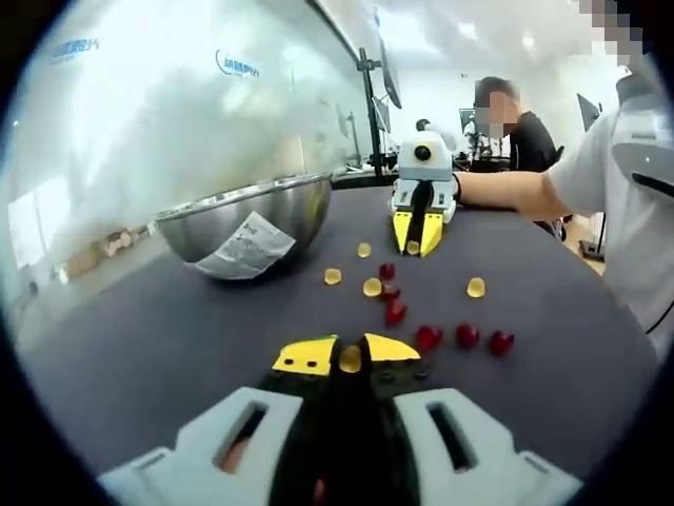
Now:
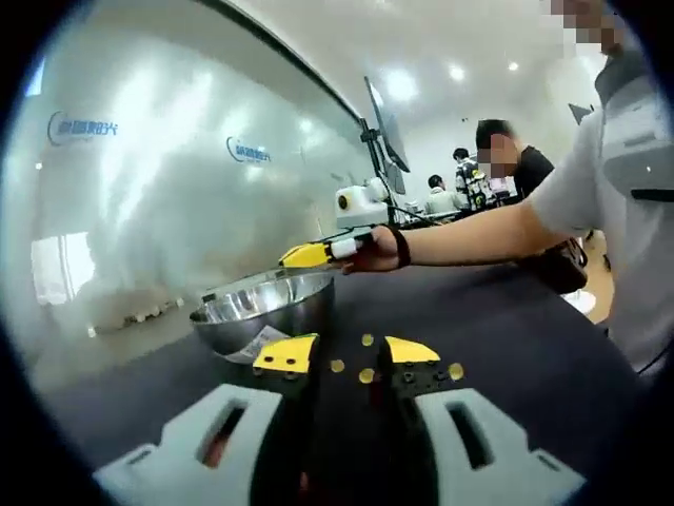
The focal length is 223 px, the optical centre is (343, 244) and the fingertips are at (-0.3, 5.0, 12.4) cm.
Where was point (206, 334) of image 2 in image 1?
[176, 237]
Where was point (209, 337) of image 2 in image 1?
[179, 242]
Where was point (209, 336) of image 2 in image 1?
[179, 240]
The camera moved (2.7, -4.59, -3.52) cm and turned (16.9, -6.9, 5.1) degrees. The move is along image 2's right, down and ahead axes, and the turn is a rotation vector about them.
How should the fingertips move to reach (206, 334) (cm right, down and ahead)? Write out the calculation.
Match in image 1: (176, 237)
Lens distortion: too large to triangulate
Depth ~ 18.8 cm
Right of the camera ~ -14.3 cm
Down from the camera ~ 9.5 cm
Offset = (right, down, depth) - fingertips = (-14.3, 9.5, 18.8) - (-0.3, 5.0, 12.4) = (-14.0, 4.5, 6.4) cm
Between the fingers? no
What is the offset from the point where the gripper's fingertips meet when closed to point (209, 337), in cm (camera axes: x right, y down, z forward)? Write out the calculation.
Match in image 1: (179, 242)
Lens distortion: too large to triangulate
Depth ~ 19.0 cm
Right of the camera ~ -14.2 cm
Down from the camera ~ 9.9 cm
Offset = (right, down, depth) - fingertips = (-14.2, 9.9, 19.0) - (-0.3, 5.0, 12.4) = (-13.9, 4.9, 6.6) cm
Between the fingers? no
